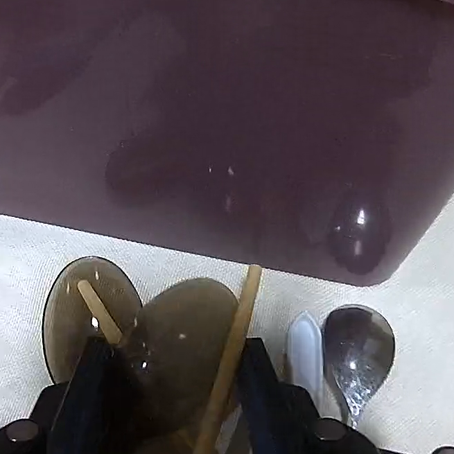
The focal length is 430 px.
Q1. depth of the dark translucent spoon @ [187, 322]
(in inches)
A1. approximately 4.8 in

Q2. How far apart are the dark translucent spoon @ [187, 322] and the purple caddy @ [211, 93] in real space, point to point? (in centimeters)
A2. approximately 6.5 cm

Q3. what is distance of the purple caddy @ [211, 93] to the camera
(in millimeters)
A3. approximately 89 mm

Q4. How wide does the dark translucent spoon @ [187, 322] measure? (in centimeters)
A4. approximately 2.7 cm

